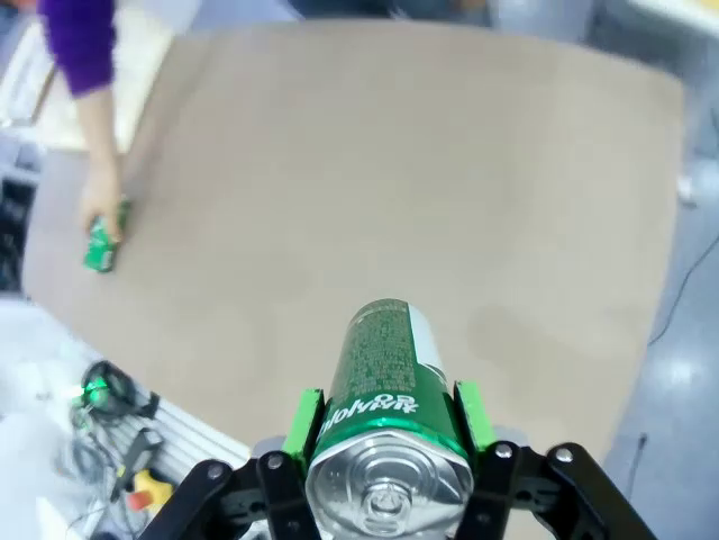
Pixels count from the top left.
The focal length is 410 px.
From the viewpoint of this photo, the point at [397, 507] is 0.102 m away.
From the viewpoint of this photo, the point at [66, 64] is 0.376 m away.
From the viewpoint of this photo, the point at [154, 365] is 0.564 m away.
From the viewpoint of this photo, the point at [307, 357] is 0.473 m away.
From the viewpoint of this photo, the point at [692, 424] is 0.965 m away.
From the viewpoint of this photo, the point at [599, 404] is 0.358 m away.
